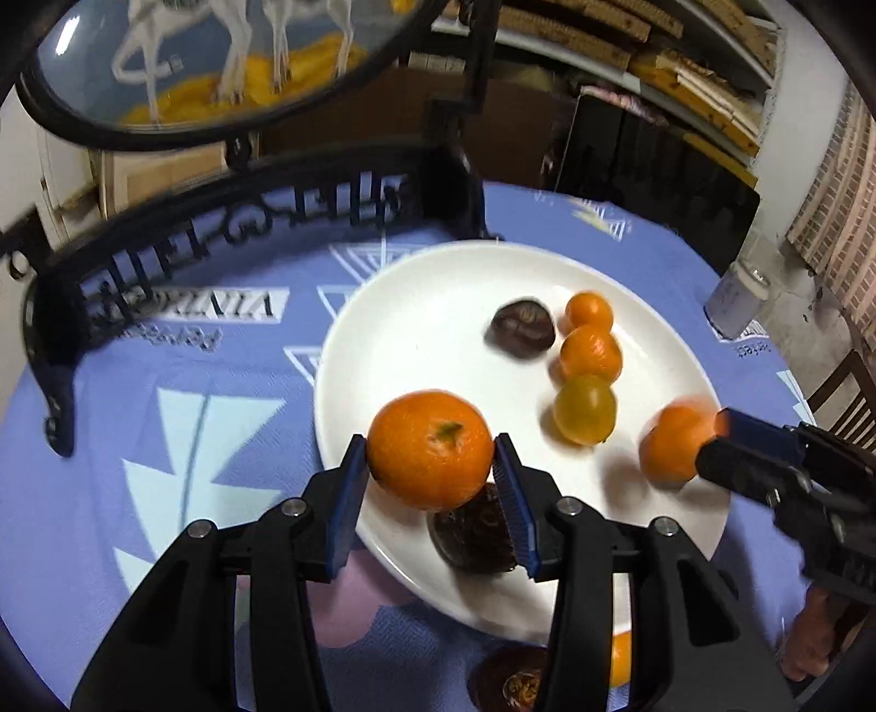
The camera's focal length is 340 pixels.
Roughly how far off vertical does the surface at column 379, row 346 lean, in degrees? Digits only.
49
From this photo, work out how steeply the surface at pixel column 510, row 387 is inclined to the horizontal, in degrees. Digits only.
1
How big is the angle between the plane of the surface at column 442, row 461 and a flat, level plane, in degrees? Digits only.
28
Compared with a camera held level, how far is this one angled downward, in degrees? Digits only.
50
